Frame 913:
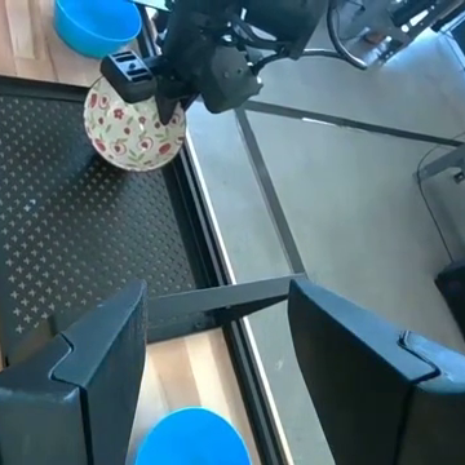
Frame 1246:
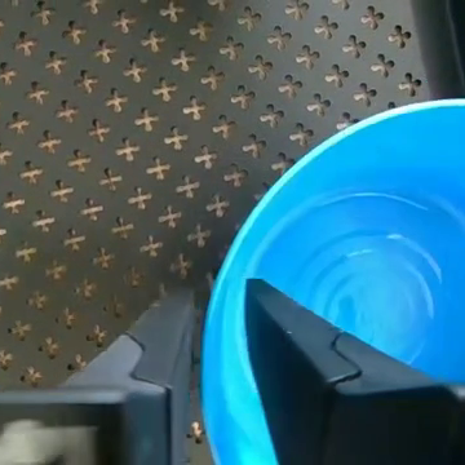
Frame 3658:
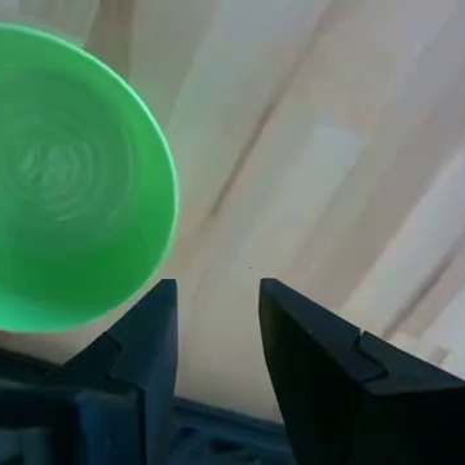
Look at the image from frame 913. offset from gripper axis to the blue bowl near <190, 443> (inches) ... 0.3 to the left, 10.4 down
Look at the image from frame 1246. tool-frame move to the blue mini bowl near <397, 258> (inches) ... 2.2 to the right, 0.0 up, 1.0 forward
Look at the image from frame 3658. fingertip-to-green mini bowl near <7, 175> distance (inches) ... 5.2
